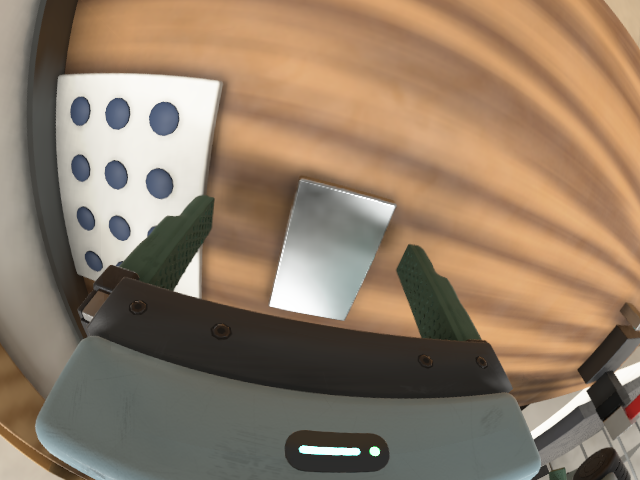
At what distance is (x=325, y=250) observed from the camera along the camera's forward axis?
0.174 meters

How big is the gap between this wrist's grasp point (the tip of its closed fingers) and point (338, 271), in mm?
41

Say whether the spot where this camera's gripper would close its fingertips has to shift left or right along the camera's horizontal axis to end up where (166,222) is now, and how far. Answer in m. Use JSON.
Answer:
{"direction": "left", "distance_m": 0.061}

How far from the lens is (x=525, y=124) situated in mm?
137

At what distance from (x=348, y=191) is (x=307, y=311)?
9.5 cm

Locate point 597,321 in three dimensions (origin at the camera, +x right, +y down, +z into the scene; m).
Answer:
(0.418, 0.123, 0.257)

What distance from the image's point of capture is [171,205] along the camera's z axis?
15.6 cm

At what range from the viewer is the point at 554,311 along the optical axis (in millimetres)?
230

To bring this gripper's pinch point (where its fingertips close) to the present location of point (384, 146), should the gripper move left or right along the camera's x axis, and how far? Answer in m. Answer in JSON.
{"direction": "right", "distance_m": 0.041}

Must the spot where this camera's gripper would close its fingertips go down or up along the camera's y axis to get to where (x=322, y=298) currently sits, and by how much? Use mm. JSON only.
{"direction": "down", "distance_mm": 43}

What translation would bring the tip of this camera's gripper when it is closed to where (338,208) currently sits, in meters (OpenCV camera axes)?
(0.015, -0.016, 0.007)

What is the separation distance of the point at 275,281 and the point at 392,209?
3.54 inches

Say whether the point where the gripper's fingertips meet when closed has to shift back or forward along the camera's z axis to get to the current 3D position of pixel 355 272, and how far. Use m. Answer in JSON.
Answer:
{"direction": "forward", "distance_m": 0.030}

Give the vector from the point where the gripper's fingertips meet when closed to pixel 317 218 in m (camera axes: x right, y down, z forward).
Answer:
(0.003, -0.010, 0.010)

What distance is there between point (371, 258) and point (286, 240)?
5.5 cm

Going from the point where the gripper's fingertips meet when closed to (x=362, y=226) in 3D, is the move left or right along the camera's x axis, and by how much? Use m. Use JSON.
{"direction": "right", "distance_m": 0.030}

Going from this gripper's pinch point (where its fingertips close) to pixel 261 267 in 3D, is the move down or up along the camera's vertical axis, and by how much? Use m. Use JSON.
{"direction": "down", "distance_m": 0.021}

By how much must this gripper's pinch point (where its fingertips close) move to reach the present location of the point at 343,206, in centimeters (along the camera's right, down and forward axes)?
(1.8, -1.7, 0.6)

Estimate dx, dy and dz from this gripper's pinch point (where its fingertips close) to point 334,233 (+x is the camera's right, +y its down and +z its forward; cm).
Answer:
(1.4, -0.2, 1.5)

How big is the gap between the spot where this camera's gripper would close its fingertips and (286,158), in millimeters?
46
